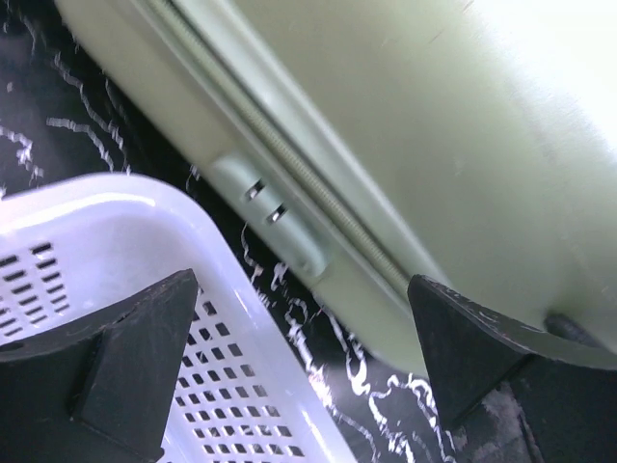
pixel (x=425, y=114) observed depth:
13.5 centimetres.
further back: pixel (x=188, y=173) or pixel (x=319, y=210):
Pixel (x=188, y=173).
depth of pixel (x=422, y=134):
14.0 centimetres.
which farther pixel (x=25, y=42) vs pixel (x=555, y=284):
Pixel (x=25, y=42).
distance camera to pixel (x=494, y=84):
12.1 centimetres.
distance from pixel (x=494, y=84) to pixel (x=25, y=42):
26.2 centimetres.
